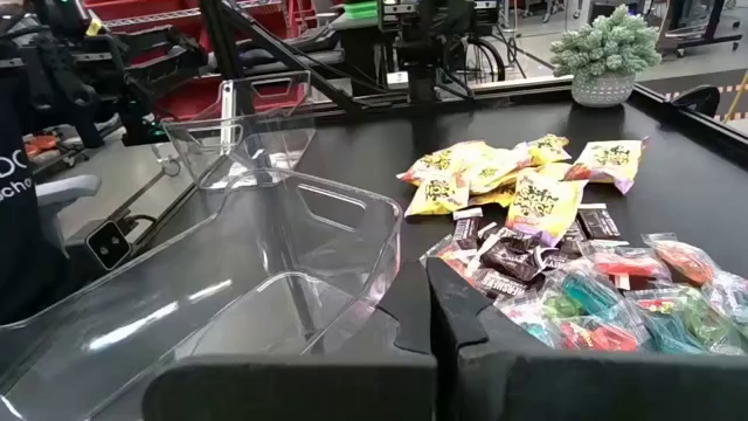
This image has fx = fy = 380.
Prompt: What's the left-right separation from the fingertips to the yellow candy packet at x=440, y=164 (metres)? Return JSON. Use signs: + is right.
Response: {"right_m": 0.061}

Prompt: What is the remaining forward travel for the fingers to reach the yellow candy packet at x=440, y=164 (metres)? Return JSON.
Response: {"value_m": 0.361}

